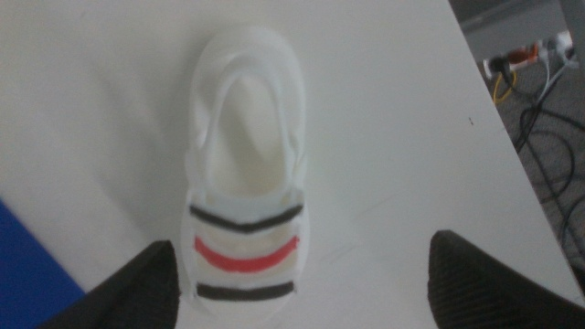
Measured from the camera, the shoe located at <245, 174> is 18.4 centimeters away.
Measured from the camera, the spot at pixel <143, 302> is 9.7 centimeters away.
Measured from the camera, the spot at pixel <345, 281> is 20.9 centimeters away.
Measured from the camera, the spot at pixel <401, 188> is 19.7 centimeters away.
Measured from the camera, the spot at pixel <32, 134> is 18.3 centimeters away.
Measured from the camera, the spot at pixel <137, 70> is 17.9 centimeters away.
